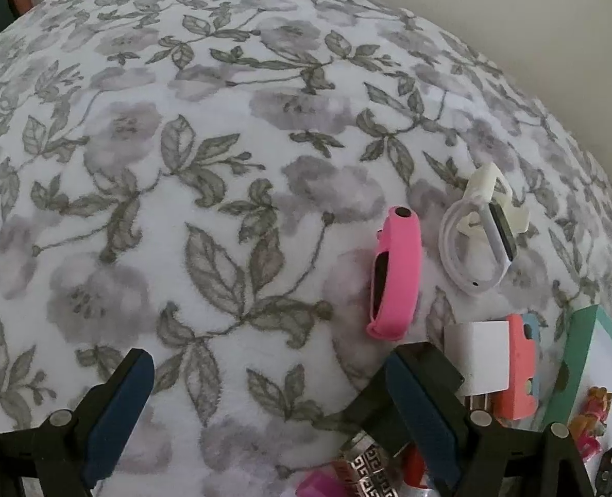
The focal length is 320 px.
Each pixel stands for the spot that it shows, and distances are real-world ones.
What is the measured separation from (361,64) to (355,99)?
0.058 m

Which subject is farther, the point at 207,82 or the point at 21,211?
the point at 207,82

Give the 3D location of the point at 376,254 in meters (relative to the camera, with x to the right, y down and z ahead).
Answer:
(0.042, 0.003, 0.184)

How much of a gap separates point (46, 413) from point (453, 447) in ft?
0.686

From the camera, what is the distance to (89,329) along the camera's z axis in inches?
5.81

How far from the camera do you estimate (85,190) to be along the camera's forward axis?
17.6 cm

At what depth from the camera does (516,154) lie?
248 mm

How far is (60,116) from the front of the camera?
195 mm

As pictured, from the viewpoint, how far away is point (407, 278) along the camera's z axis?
0.139 meters

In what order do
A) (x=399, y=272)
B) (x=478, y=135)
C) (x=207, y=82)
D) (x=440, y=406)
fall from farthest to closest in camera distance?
(x=478, y=135)
(x=207, y=82)
(x=399, y=272)
(x=440, y=406)

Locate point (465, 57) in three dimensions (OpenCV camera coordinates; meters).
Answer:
(0.206, -0.237, 0.306)

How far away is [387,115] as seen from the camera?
23.2cm

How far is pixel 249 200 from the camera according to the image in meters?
0.191

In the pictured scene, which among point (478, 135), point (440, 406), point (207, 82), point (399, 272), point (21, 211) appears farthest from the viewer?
point (478, 135)

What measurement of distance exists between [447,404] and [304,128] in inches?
7.67

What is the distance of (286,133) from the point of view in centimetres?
21.3

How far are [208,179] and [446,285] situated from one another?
16.8 cm

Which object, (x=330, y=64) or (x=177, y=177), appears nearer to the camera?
(x=177, y=177)

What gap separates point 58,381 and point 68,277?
6.6cm

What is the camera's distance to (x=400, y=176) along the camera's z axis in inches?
8.51

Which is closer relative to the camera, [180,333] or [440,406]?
[440,406]

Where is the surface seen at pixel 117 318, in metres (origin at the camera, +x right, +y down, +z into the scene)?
(-0.106, 0.039, 0.153)

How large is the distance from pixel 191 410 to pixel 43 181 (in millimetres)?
197
